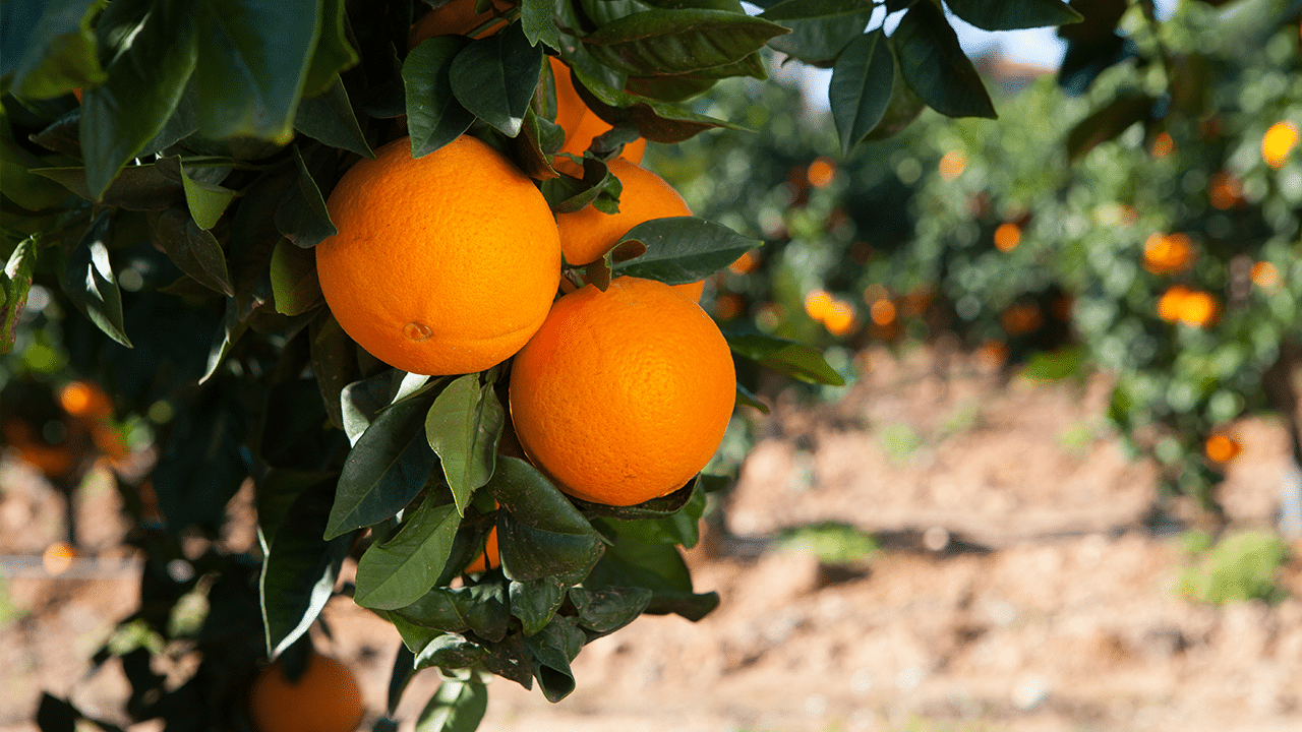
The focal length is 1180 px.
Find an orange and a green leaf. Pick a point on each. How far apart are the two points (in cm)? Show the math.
Orange: pixel (439, 258), depth: about 39.4 cm
Green leaf: pixel (678, 41), depth: about 41.1 cm
Offset across the image: about 11.2 cm
Depth offset = 41.1 - 39.4 = 1.7 cm
Distance = sqrt(offset across the image^2 + depth offset^2) = sqrt(11.2^2 + 1.7^2) = 11.3 cm
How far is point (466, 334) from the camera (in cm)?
39.7
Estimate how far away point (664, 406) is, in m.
0.420
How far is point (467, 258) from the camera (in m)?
0.393
